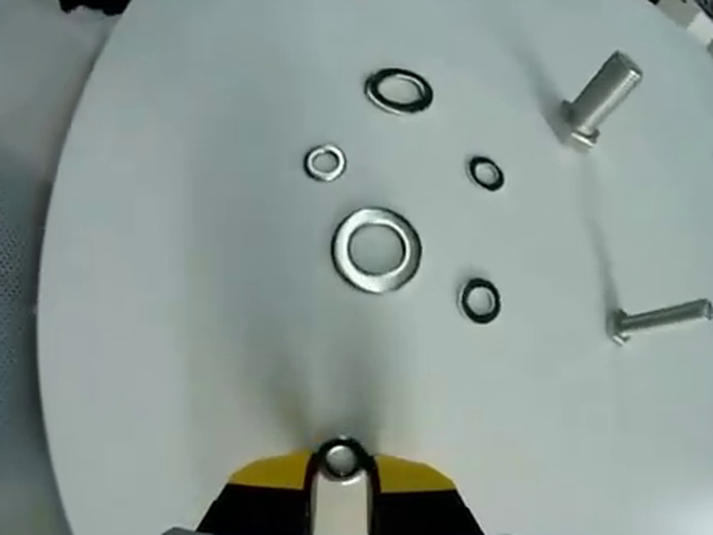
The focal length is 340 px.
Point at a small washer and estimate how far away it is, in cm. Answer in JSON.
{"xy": [325, 151], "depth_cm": 13.8}
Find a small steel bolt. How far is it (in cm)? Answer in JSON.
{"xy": [624, 324], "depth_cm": 11.9}
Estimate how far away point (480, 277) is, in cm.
12.7
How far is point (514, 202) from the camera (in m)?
0.132
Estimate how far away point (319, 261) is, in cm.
13.0
